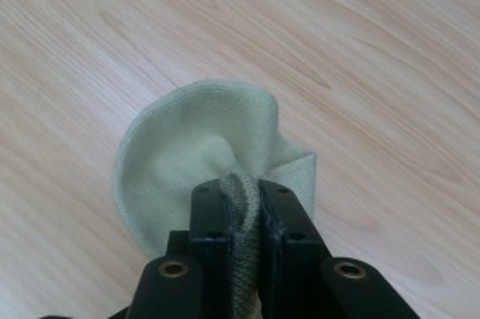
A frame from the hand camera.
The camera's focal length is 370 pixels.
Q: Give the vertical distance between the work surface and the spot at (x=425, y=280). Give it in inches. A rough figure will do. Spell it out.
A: Zero inches.
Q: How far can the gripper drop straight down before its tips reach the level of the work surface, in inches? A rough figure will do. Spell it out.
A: Three inches.
